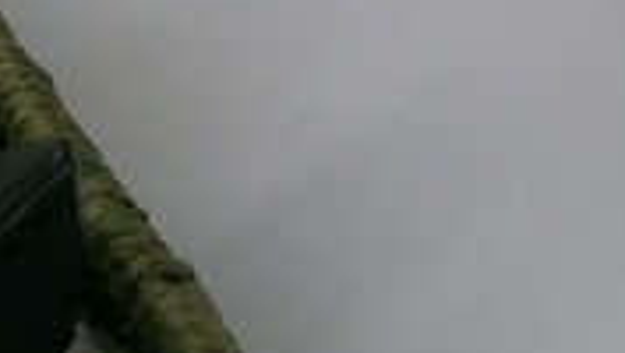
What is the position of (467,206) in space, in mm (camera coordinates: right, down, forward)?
(48, 9, 236)

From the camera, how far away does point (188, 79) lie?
261 mm

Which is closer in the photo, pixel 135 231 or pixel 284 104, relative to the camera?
pixel 135 231

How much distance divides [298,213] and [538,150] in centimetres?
8.0

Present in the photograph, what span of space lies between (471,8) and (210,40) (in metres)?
0.094

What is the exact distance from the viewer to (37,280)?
8.4 centimetres

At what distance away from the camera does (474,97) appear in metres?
0.255

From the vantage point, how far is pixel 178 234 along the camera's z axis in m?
0.235

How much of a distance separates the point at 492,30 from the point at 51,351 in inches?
8.45

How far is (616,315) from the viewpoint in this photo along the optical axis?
21.9 cm

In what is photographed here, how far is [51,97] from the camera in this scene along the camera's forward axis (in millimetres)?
105

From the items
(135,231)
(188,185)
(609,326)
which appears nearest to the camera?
(135,231)

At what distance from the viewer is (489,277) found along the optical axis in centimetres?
22.6

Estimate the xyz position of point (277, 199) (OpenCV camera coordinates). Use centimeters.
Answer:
(-1.1, 0.7, 24.0)

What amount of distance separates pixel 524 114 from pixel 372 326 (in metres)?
0.088

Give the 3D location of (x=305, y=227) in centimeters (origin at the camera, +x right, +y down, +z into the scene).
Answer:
(-0.2, 1.5, 23.5)

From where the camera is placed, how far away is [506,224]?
0.233 meters

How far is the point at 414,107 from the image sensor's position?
25.3 cm

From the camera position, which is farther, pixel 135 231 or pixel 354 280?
pixel 354 280

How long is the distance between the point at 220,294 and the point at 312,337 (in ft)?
0.097

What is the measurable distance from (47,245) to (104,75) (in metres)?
0.187

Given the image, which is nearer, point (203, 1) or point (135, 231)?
point (135, 231)

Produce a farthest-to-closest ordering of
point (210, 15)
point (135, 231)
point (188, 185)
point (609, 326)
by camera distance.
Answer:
point (210, 15) > point (188, 185) > point (609, 326) > point (135, 231)
